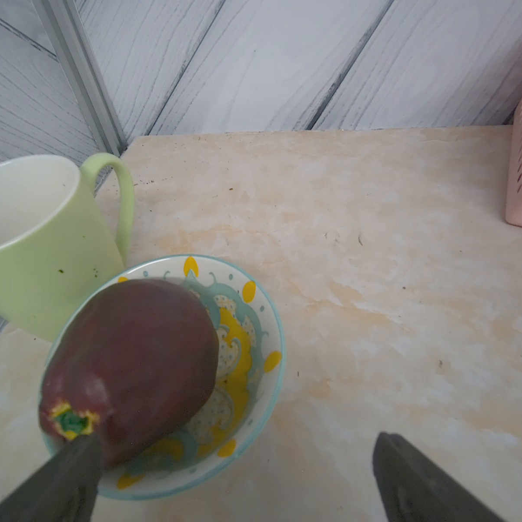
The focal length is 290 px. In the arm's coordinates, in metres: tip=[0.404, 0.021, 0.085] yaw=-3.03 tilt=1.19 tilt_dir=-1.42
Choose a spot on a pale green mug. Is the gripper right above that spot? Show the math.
Pale green mug: at (48, 231)
Going straight down, the gripper lands at: (231, 454)
Gap right in the picture ≈ -0.075 m
Gap up in the picture ≈ 0.073 m
Picture right, in the arm's axes = (cos(yaw), sin(yaw)) = (cos(-3.03), sin(-3.03)) = (-0.994, -0.111)
Picture up, in the arm's axes = (-sin(yaw), cos(yaw)) = (0.111, -0.994)
Move = gap right × picture right + gap up × picture up = -0.075 × (-0.994, -0.111) + 0.073 × (0.111, -0.994) = (0.083, -0.064) m
New position = tip + move = (0.404, 0.021) + (0.083, -0.064) = (0.487, -0.043) m
Distance to move = √(0.083² + (-0.064)²) = 0.105 m
Lined up (within 0.02 m)? 0.105 ≥ 0.02, so no
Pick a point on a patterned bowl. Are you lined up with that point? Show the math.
Patterned bowl: at (251, 392)
Going straight down, the gripper lands at: (231, 454)
Gap right in the picture ≈ 0.010 m
Gap up in the picture ≈ 0.030 m
Picture right, in the arm's axes = (cos(yaw), sin(yaw)) = (cos(-3.03), sin(-3.03)) = (-0.994, -0.111)
Picture up, in the arm's axes = (-sin(yaw), cos(yaw)) = (0.111, -0.994)
Move = gap right × picture right + gap up × picture up = 0.010 × (-0.994, -0.111) + 0.030 × (0.111, -0.994) = (-0.007, -0.031) m
New position = tip + move = (0.404, 0.021) + (-0.007, -0.031) = (0.397, -0.010) m
Distance to move = √((-0.007)² + (-0.031)²) = 0.032 m
Lined up (within 0.02 m)? 0.032 ≥ 0.02, so no
